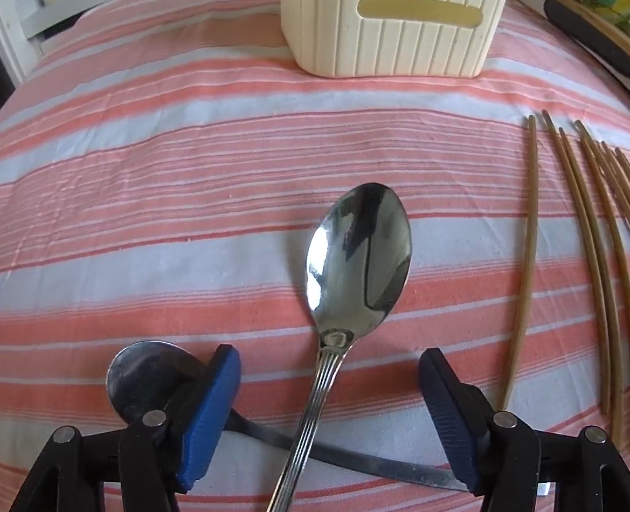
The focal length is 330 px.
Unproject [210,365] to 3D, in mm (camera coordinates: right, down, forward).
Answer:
(-33, 34, 97)

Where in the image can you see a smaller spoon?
(142, 380)

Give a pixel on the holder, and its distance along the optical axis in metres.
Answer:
(395, 2), 0.165 metres

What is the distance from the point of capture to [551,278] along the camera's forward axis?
0.138 metres

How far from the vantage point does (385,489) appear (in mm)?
96

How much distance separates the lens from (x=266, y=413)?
11.0cm

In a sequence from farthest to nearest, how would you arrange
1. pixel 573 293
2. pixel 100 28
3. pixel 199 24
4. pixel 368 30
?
pixel 100 28, pixel 199 24, pixel 368 30, pixel 573 293

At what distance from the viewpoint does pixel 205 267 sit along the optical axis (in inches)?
5.42

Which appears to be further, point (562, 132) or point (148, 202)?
point (562, 132)

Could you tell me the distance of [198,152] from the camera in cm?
17.1

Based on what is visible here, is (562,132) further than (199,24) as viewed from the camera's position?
No

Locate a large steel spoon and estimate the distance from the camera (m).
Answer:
(360, 256), 0.121 m

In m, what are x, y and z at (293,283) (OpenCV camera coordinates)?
(-0.009, 0.011, 0.135)

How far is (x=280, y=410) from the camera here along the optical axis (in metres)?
0.111

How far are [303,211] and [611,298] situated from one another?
0.585 feet

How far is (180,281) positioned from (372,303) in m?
0.080

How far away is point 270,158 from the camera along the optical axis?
0.169 m

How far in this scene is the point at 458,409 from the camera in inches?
2.95

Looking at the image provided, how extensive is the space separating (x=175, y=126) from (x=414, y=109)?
0.151m
